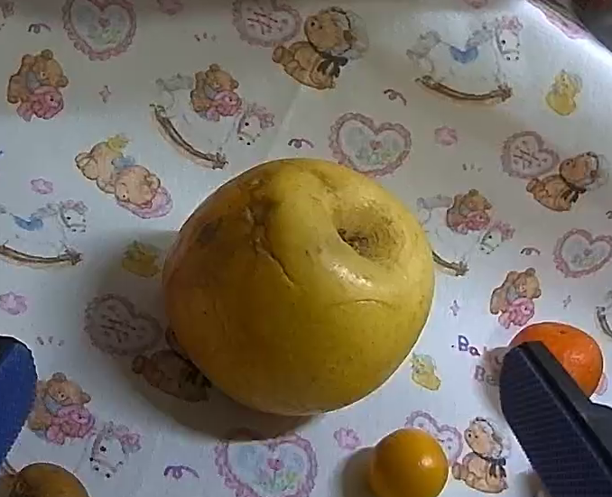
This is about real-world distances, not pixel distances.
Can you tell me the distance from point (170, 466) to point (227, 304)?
5.9 cm

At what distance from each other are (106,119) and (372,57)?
0.406 ft

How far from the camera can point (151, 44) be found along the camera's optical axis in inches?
8.66

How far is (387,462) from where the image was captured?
0.177 m

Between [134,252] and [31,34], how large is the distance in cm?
11.3

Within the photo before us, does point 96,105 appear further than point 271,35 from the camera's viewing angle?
Yes

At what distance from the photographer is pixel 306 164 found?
17.8cm

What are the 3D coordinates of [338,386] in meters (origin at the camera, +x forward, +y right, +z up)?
(0.167, 0.010, -0.042)

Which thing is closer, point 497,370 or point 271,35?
point 271,35

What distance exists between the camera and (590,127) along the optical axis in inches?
8.71

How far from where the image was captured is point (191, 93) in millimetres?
233

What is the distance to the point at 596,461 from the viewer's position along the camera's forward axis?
75 mm

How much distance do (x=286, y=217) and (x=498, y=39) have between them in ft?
0.400

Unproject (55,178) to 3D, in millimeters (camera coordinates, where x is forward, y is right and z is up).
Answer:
(228, -112, 30)

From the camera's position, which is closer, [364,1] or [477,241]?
[364,1]

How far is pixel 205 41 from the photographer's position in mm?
220

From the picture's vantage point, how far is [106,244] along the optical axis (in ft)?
0.712

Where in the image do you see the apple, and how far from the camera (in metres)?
(299, 284), 0.154 metres
